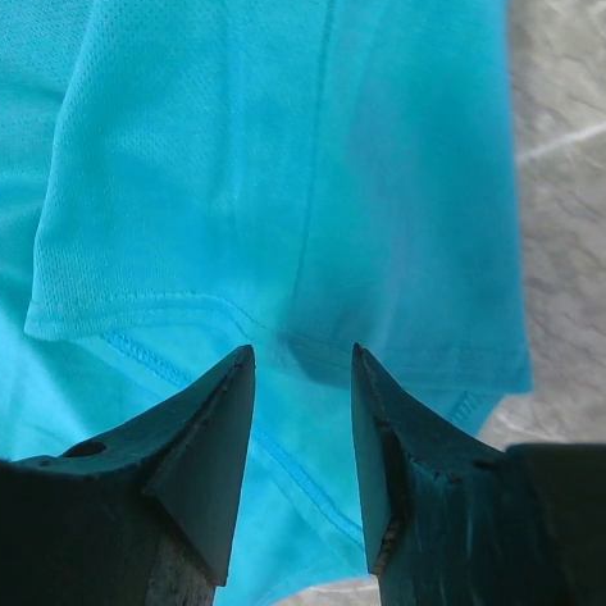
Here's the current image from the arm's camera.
Moving straight along its axis, the tool tip reaches the level of the teal cloth seen at (x=153, y=182) after 4 cm.
Horizontally, the teal cloth seen at (x=153, y=182) is offset from the gripper to the left.
